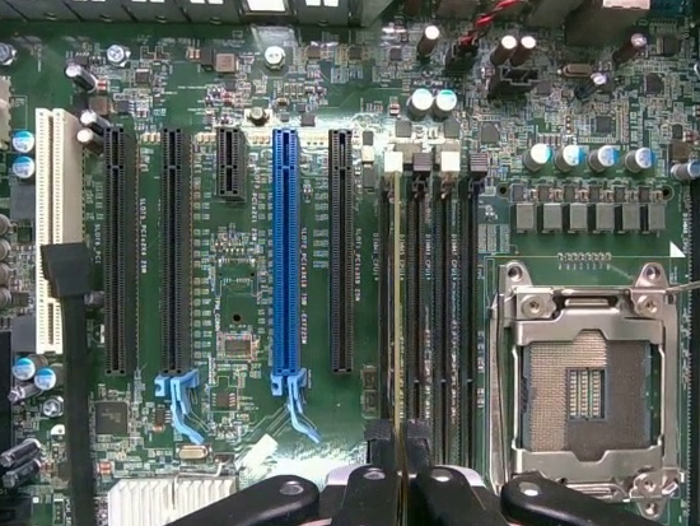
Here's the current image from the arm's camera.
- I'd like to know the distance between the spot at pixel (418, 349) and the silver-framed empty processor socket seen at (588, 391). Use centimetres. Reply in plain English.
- The real-world distance between the spot at pixel (418, 349) and the silver-framed empty processor socket seen at (588, 391) is approximately 7.0 cm.
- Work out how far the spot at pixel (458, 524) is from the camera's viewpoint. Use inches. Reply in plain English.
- The depth of the spot at pixel (458, 524) is 3.3 in.
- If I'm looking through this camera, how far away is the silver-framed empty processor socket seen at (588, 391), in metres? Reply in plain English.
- Along the camera's viewing axis, the silver-framed empty processor socket seen at (588, 391) is 0.192 m out.
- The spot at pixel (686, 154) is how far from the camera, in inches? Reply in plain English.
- Seen from the camera, the spot at pixel (686, 154) lies at a depth of 7.7 in.
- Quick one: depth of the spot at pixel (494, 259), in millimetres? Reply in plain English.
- The spot at pixel (494, 259) appears at a camera distance of 194 mm.
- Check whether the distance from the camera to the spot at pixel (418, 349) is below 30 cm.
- Yes
